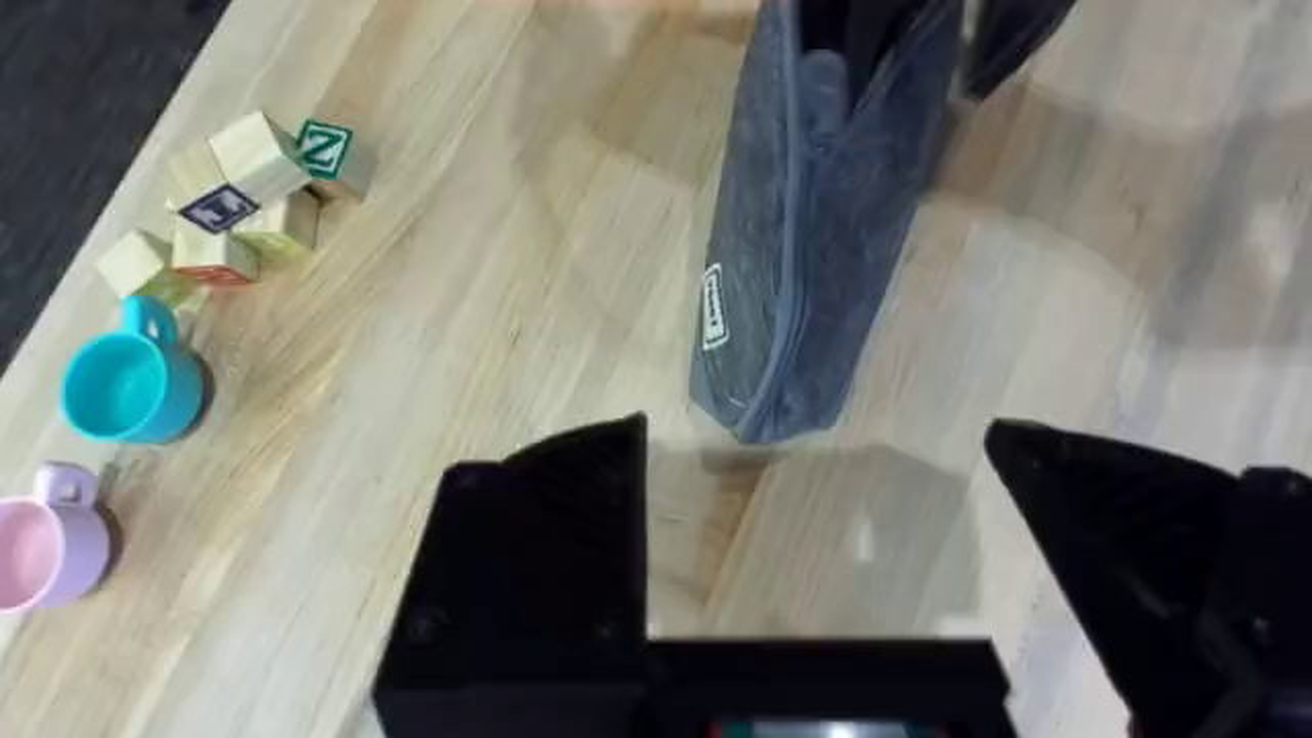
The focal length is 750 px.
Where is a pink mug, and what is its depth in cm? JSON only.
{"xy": [52, 523], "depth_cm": 36.0}
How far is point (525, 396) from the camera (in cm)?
38.9
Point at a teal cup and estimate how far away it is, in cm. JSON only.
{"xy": [134, 386], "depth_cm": 39.7}
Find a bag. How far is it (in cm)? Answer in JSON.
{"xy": [849, 64], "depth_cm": 30.3}
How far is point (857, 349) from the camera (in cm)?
35.5
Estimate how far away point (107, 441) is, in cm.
40.4
